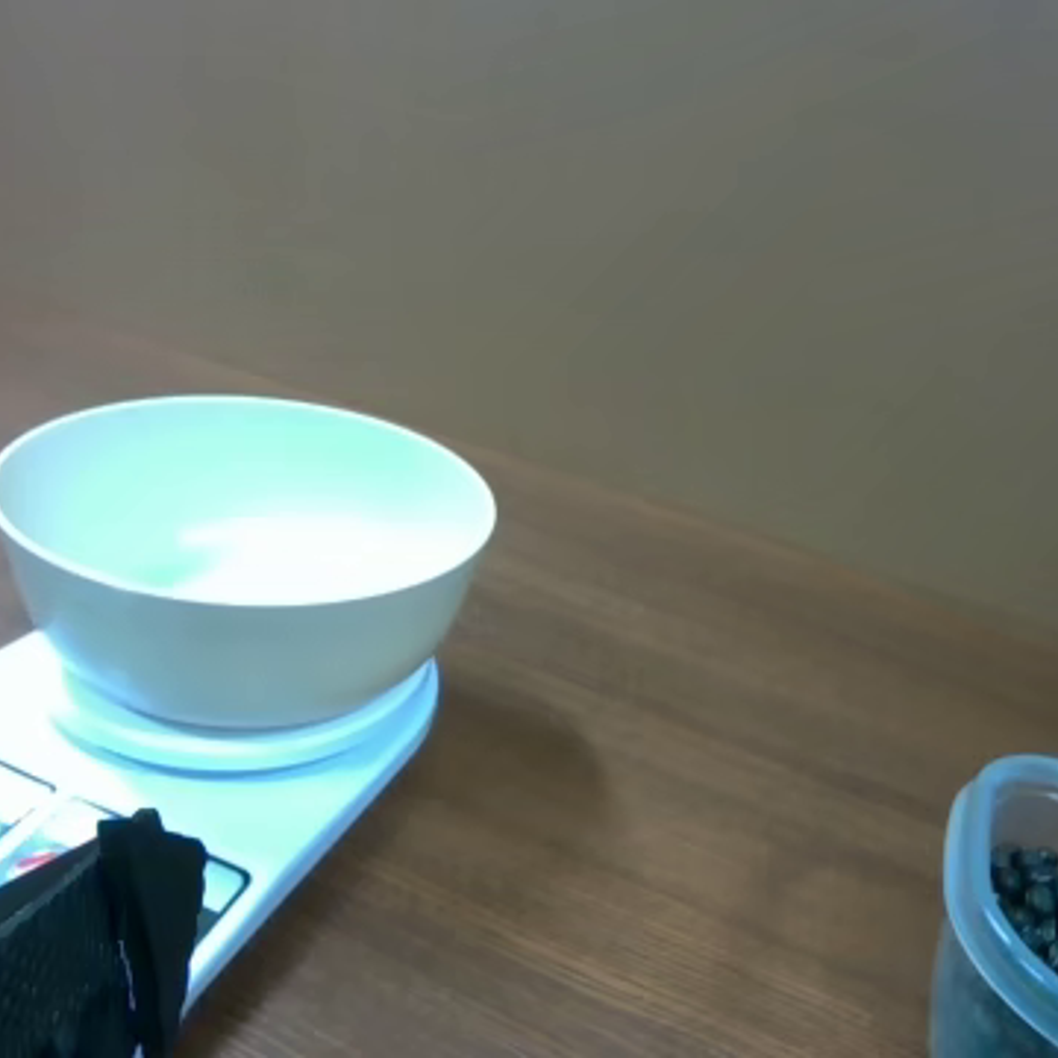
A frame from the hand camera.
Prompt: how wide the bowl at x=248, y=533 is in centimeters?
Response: My estimate is 13.4 cm.

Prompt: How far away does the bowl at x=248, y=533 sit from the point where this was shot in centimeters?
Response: The bowl at x=248, y=533 sits about 40.3 cm away.

